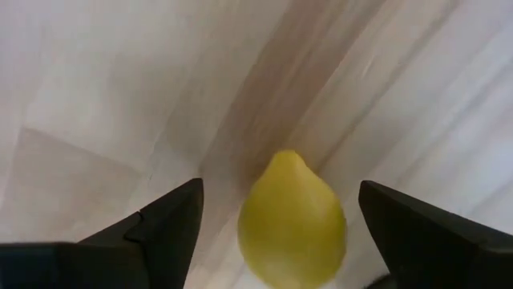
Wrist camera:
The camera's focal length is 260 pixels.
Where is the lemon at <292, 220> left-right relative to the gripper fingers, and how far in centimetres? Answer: Right by 0.3 cm
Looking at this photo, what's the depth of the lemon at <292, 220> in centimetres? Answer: Approximately 9.2 cm
